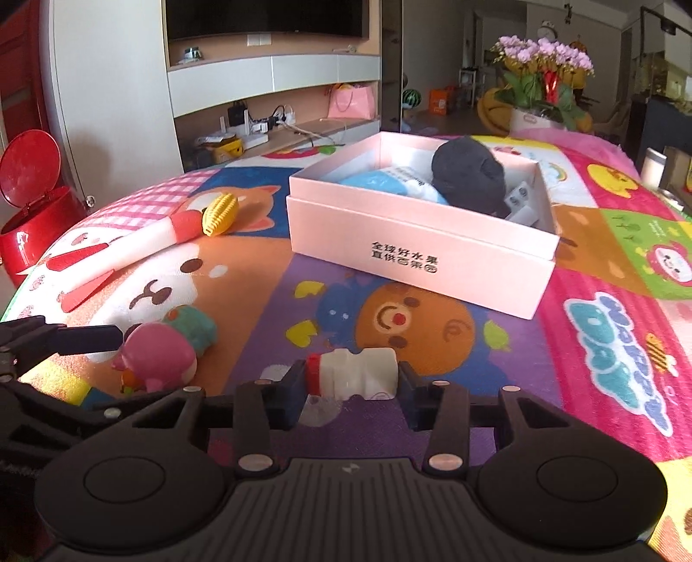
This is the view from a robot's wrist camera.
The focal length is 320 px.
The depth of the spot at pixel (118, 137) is 0.78 meters.
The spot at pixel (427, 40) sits 3.00 meters from the camera.
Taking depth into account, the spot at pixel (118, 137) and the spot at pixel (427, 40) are 3.80 meters apart.
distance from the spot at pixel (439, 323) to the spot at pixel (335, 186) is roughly 0.11 meters
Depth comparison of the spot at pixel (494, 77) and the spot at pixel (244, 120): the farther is the spot at pixel (494, 77).
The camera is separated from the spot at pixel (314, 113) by 1.98 meters.
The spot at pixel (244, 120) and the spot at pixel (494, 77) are 4.75 meters apart.
